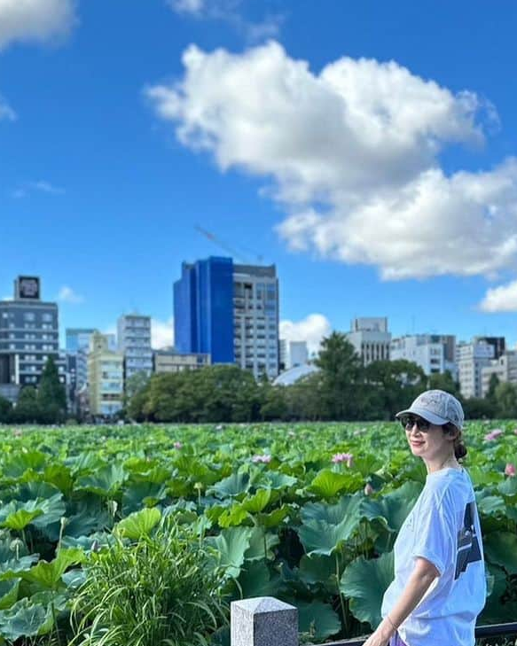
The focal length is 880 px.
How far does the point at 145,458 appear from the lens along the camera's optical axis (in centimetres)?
1027

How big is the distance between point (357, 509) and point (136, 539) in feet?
5.13

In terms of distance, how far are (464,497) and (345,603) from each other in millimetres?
4061

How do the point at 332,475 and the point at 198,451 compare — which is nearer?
the point at 332,475

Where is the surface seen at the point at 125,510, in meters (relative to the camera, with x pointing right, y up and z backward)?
(-1.14, -1.63, -7.58)

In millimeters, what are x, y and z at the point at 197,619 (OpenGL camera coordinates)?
(-332, -1603, -4653)

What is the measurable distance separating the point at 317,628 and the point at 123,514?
260 centimetres

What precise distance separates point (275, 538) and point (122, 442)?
10.3 metres

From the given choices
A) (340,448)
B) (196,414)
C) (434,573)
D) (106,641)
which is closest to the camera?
(434,573)

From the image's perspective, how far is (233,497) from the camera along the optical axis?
24.7 ft

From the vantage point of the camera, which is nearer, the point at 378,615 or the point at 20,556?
the point at 378,615

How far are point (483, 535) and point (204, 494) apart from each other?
9.35ft

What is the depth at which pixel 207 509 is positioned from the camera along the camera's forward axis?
21.6 ft

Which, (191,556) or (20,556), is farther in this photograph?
(20,556)

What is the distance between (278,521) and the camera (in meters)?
6.58

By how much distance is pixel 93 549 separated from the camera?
5.43m

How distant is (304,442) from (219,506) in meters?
10.1

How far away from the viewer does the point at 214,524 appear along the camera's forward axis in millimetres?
6578

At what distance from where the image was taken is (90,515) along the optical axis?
24.9ft

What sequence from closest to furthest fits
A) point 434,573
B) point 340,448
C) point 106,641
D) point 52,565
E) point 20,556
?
point 434,573 → point 106,641 → point 52,565 → point 20,556 → point 340,448

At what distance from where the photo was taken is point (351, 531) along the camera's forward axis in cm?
592

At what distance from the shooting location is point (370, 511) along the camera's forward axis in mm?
6257

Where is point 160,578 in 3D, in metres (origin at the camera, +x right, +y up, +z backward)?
(-0.52, -1.34, -4.55)
